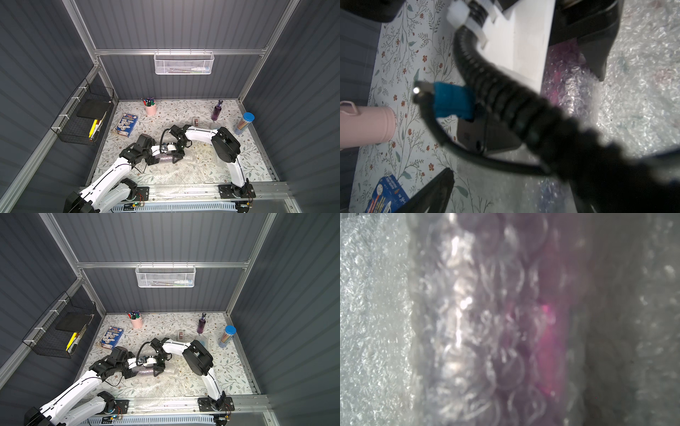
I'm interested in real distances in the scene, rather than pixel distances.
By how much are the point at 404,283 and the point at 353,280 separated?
7.2cm

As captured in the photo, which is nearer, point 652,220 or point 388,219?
point 652,220

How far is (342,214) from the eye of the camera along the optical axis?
17.9cm

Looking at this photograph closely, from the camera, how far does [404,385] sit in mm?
142

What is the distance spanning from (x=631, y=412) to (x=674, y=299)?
0.163 feet

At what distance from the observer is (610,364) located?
91 mm

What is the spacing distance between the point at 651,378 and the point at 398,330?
166 mm

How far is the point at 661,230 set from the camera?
0.282 ft

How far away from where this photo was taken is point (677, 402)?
82 millimetres

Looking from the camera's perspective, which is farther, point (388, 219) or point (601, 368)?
point (388, 219)

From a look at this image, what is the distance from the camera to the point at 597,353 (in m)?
0.09

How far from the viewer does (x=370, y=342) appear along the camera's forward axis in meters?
0.16

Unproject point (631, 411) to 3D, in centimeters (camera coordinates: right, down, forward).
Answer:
(5.6, 3.9, 8.7)

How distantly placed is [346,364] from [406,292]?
0.10m

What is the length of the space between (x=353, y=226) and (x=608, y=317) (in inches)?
9.05

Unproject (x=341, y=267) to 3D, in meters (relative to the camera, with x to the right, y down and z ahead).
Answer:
(-0.171, -0.049, 0.178)

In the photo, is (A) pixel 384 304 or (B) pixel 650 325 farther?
(A) pixel 384 304

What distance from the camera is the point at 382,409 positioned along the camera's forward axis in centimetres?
15.1

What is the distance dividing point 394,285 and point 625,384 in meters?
0.17

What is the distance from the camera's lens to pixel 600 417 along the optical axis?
0.09 metres

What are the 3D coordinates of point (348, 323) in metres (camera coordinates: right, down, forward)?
(-0.159, 0.004, 0.172)
